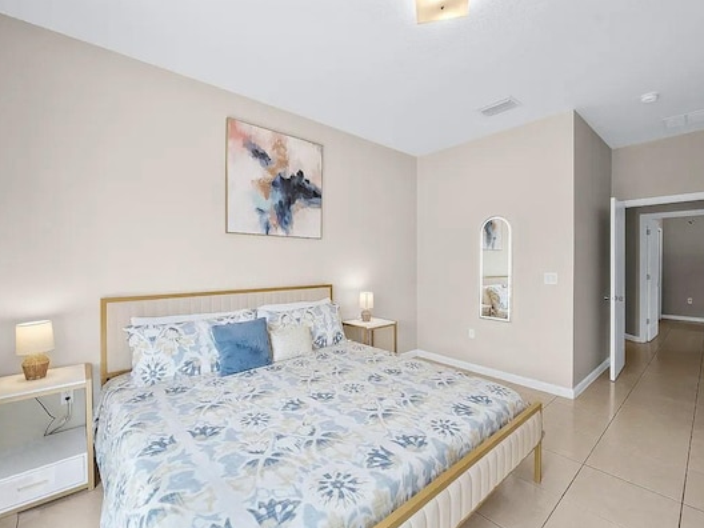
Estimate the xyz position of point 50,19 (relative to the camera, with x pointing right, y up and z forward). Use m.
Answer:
(-1.92, 1.55, 2.14)

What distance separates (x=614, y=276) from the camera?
150 inches

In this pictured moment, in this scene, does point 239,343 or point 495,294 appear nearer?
point 239,343

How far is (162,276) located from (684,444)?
13.8 ft

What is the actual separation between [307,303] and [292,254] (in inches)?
21.4

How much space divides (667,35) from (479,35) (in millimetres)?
1239

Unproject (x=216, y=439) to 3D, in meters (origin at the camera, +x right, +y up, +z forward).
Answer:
(-0.61, -0.79, 1.53)

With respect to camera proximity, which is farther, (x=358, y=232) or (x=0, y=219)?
(x=358, y=232)

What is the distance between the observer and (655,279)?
6064 mm

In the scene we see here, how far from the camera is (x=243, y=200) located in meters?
3.10

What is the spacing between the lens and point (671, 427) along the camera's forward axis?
2807 millimetres

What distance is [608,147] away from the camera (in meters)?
4.38

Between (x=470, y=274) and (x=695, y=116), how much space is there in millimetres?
2723

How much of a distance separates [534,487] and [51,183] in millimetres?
3672

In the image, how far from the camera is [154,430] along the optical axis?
1610mm

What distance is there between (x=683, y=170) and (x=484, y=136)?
2.33 meters

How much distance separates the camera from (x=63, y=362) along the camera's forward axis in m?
2.28

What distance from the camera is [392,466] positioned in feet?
4.46

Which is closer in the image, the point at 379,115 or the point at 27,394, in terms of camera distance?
the point at 27,394

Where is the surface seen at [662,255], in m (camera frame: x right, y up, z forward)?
(6.99, 0.19, 7.57)

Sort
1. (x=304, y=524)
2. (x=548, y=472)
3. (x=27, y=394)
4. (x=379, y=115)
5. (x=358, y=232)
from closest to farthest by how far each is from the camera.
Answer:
(x=304, y=524), (x=27, y=394), (x=548, y=472), (x=379, y=115), (x=358, y=232)

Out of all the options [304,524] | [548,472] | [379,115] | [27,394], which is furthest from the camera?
[379,115]

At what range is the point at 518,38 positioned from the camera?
2.24m
